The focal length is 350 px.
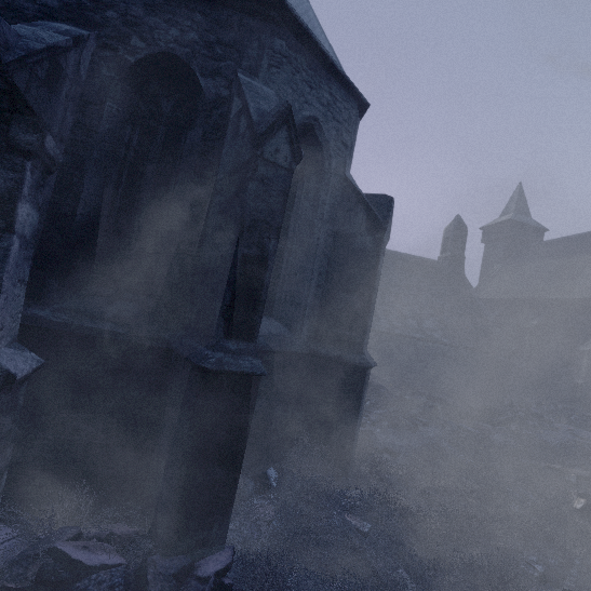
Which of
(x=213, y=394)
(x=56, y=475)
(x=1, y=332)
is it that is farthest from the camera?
(x=56, y=475)

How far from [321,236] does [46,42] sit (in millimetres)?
4577

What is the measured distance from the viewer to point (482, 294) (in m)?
30.9

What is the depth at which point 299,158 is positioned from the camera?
404 cm

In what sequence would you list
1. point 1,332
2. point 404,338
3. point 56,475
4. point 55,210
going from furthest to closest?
point 404,338 > point 55,210 > point 56,475 > point 1,332

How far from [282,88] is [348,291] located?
3632mm

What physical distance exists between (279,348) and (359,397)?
1709 millimetres

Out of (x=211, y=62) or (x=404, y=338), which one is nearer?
(x=211, y=62)

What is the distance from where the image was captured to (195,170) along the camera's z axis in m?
5.03

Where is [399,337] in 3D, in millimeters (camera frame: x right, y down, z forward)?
(6113, 2440, 20244)

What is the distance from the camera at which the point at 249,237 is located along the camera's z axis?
3.82m

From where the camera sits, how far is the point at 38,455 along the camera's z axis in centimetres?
421

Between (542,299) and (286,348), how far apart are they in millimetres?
25497

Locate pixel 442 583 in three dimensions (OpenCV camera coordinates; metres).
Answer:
(1.73, 3.38, 4.16)

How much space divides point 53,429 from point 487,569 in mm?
5513

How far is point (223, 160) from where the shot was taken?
4.76 m

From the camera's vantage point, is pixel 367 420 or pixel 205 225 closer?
pixel 205 225

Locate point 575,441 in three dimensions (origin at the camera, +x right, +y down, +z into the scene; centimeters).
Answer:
(1071, 555, 1317)

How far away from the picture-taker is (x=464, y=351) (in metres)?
20.8

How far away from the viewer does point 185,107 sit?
5.26 meters

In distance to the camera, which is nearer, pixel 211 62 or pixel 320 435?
pixel 211 62

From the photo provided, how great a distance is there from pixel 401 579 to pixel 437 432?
833cm

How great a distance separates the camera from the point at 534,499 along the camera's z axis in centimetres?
679
